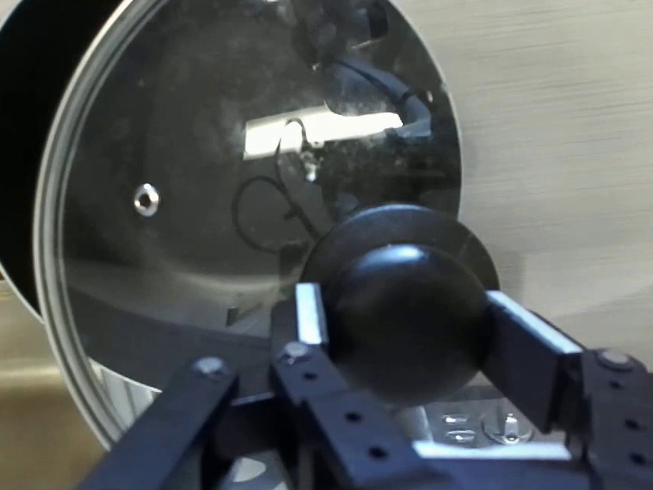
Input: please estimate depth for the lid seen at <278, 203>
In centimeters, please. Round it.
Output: approximately 20 centimeters
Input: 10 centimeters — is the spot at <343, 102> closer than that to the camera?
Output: no
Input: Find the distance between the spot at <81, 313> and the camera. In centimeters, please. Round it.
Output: approximately 20 centimeters
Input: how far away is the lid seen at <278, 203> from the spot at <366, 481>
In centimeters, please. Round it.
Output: approximately 13 centimeters
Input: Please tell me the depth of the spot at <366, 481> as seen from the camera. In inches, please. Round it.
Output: approximately 3 inches
